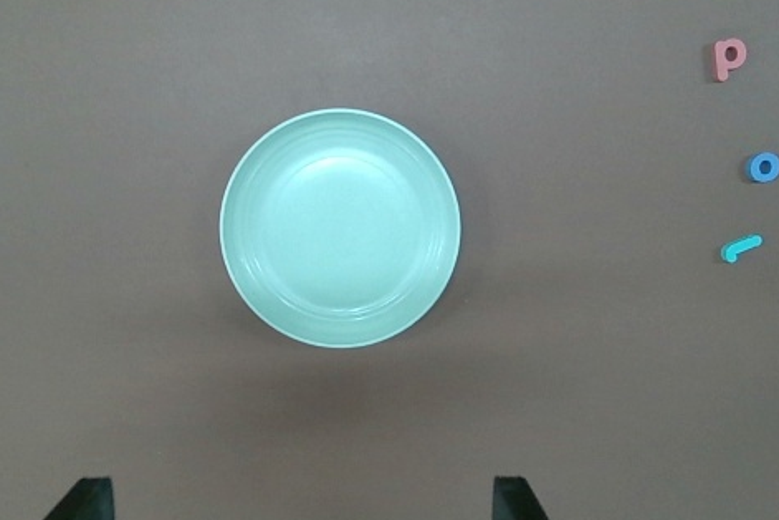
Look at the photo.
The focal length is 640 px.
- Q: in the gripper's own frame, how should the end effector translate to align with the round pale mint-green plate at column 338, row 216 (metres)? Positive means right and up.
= [0.003, 0.055]
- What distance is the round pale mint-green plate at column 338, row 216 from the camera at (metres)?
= 0.543
